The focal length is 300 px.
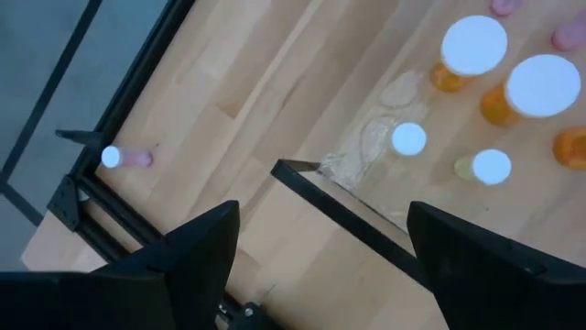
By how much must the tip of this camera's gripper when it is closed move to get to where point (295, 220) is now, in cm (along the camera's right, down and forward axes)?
(-1.1, 4.5, 25.9)

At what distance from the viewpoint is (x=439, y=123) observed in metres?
0.29

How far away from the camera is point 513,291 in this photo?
0.06m

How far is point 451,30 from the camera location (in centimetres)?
22.9

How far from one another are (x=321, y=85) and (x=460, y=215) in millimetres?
210

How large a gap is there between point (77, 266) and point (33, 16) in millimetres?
1770

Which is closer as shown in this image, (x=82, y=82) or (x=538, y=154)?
(x=538, y=154)

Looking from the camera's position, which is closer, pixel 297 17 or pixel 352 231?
pixel 352 231

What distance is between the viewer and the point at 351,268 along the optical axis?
0.35 m

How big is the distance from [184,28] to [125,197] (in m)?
0.25

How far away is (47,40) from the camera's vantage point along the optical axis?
150.4 cm

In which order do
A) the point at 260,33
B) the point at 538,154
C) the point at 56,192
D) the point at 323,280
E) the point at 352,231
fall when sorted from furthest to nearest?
the point at 56,192 > the point at 260,33 > the point at 323,280 > the point at 538,154 > the point at 352,231

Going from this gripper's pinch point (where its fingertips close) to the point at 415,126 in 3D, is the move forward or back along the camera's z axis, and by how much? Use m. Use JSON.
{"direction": "forward", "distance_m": 0.130}

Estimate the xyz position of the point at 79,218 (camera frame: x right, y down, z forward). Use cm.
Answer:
(-30.9, 7.2, 41.8)

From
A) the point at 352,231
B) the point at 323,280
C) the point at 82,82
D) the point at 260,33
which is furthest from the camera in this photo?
the point at 82,82

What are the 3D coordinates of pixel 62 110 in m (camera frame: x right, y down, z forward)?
(-1.164, -0.289, 1.464)

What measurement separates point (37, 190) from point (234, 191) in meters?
1.65

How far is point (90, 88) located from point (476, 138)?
1681mm

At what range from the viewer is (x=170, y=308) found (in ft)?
0.21

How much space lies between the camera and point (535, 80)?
0.22 m

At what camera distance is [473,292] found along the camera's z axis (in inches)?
2.86

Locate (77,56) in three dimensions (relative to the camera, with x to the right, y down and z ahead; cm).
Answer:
(-108.2, -55.5, 145.2)

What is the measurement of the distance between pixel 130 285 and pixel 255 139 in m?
0.34

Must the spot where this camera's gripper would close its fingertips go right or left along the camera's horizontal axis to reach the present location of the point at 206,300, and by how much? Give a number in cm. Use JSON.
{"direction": "left", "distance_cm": 3.4}

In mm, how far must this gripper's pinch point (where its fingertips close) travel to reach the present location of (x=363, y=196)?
206

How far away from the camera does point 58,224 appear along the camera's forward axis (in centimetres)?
45.6

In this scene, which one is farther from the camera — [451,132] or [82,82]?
[82,82]
